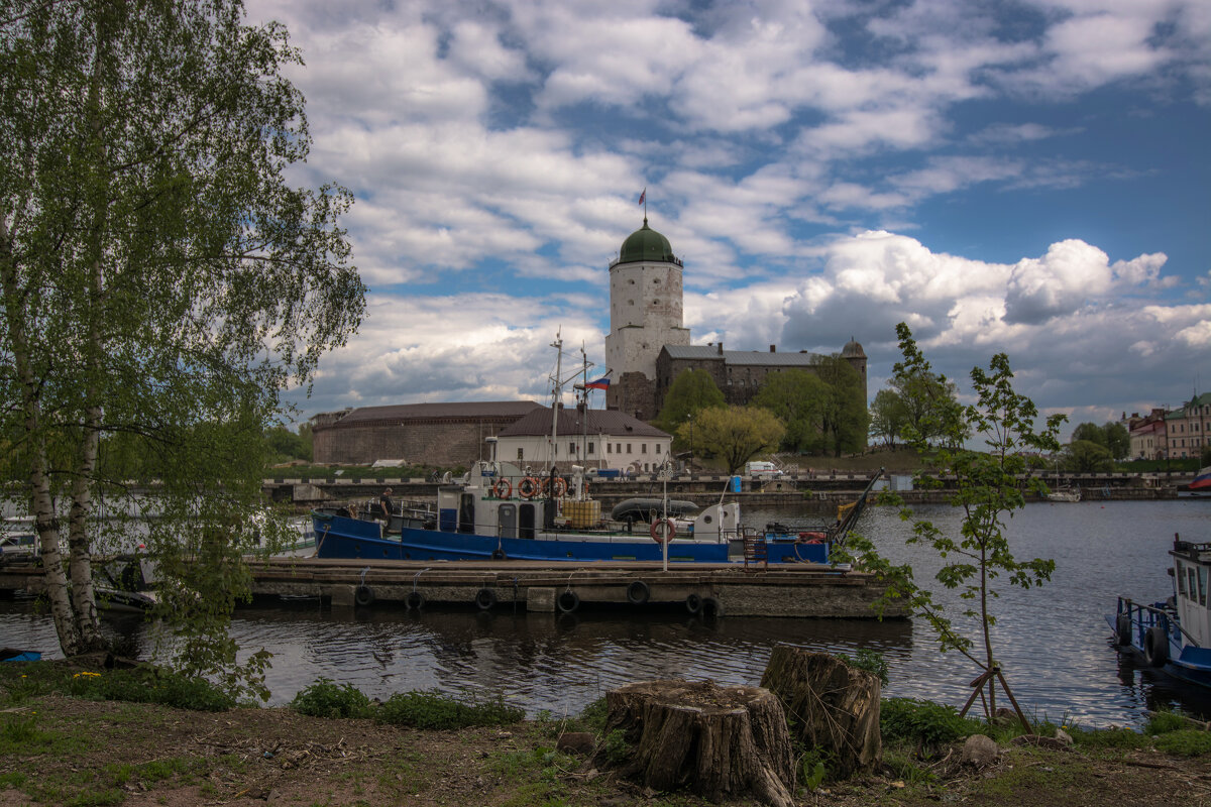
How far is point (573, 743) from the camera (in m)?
7.402
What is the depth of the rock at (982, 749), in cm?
723.0
